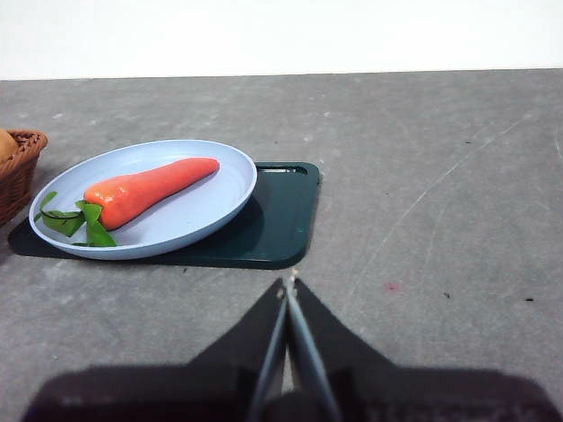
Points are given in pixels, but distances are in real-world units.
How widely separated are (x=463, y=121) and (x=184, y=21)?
0.52 m

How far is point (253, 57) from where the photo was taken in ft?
2.50

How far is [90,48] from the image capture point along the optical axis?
0.80m

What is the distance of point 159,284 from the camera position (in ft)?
1.04

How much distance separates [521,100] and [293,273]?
0.47m

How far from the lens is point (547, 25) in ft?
2.13

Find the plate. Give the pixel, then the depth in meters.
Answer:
(156, 198), 0.381 meters

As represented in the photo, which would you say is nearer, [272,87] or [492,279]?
[492,279]

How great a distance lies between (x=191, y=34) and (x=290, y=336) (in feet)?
2.48

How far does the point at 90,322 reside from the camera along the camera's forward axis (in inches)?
11.42

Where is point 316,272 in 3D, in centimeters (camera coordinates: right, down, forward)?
(2.8, 4.9, 31.6)

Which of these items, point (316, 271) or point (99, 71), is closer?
point (316, 271)

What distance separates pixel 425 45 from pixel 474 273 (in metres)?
0.53

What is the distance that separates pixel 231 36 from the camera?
745mm

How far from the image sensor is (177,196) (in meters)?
0.41

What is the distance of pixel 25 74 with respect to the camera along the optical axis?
0.86 metres

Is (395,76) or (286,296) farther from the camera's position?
(395,76)

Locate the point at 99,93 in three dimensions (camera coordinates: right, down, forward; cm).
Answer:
(-33.4, -21.5, 74.9)
